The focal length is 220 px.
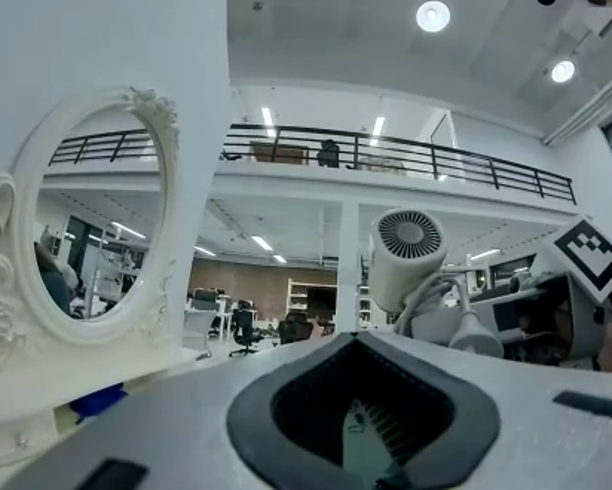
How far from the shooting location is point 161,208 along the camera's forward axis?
30.13 inches

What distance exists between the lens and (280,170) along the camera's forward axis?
2967mm

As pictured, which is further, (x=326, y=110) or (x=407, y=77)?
(x=326, y=110)

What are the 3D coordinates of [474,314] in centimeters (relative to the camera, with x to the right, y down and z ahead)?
(11.2, 5.1, 12.5)

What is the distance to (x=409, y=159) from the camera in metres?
3.15

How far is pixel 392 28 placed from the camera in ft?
8.95

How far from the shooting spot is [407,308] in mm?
175

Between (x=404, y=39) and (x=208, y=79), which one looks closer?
(x=208, y=79)

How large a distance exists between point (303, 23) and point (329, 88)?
4.356ft

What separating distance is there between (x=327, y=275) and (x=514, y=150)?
5711mm

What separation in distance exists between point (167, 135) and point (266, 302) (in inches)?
233.77

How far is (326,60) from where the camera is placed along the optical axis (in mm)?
3405

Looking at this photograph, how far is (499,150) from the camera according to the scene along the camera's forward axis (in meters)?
3.27

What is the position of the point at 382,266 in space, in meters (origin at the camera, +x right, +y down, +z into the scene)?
(0.062, 0.018, 0.176)

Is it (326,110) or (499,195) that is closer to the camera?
(499,195)

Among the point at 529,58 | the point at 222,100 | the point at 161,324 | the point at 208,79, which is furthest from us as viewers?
the point at 529,58

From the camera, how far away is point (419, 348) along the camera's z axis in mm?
87

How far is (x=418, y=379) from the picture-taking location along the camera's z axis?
6.4 cm

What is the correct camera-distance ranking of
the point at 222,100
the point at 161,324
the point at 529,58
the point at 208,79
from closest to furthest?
1. the point at 161,324
2. the point at 208,79
3. the point at 222,100
4. the point at 529,58

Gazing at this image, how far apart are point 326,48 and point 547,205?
5184 mm

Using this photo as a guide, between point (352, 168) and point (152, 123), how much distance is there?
2.95m

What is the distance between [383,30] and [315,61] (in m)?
1.40

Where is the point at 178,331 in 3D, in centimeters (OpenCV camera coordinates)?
(-53.5, 36.4, 89.0)
